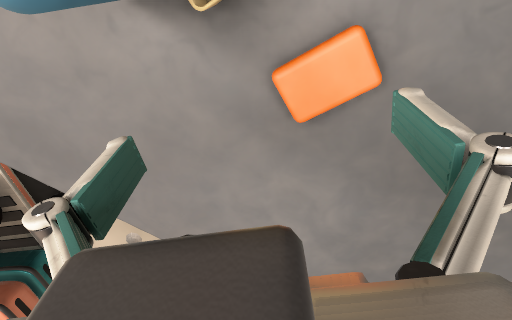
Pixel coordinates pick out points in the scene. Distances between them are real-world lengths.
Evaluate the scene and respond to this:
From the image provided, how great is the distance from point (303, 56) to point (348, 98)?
2.30 inches

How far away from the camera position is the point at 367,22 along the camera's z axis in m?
0.266

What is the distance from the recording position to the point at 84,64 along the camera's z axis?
0.981 ft

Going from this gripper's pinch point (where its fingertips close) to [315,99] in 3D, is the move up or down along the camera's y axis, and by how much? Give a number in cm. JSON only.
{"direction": "up", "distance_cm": 4.2}

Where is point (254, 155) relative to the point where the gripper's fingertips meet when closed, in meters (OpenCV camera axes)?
(-0.004, 0.010, 0.171)

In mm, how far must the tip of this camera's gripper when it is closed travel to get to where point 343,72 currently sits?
141

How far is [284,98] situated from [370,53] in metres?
0.084

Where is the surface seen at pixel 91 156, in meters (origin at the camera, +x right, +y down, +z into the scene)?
(-0.193, -0.004, 0.356)

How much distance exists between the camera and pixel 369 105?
30.5 cm

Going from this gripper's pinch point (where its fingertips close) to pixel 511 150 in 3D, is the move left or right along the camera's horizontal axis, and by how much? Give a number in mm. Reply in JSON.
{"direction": "right", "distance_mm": 81}

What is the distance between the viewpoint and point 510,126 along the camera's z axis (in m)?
0.308

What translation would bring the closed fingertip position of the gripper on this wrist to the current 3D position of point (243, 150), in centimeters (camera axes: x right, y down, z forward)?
(-1.6, 0.5, 16.8)

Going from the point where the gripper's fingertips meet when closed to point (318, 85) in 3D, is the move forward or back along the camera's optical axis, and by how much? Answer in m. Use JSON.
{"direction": "forward", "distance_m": 0.107}

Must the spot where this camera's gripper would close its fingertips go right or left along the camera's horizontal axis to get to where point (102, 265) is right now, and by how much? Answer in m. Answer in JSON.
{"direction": "left", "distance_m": 0.021}

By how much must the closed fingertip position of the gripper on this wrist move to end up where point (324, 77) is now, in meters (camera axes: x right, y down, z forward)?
(0.060, -0.059, 0.103)

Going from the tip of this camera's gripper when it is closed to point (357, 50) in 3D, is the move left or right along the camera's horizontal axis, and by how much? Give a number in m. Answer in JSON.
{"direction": "right", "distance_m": 0.086}

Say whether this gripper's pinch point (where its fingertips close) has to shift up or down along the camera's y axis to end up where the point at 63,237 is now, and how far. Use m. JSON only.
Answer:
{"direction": "down", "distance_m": 0.043}

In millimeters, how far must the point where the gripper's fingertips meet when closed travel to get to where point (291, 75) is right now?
124

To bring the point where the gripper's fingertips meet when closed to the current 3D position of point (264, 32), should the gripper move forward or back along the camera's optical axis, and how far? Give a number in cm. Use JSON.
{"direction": "forward", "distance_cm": 10.3}

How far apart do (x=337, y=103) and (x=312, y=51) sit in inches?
2.14
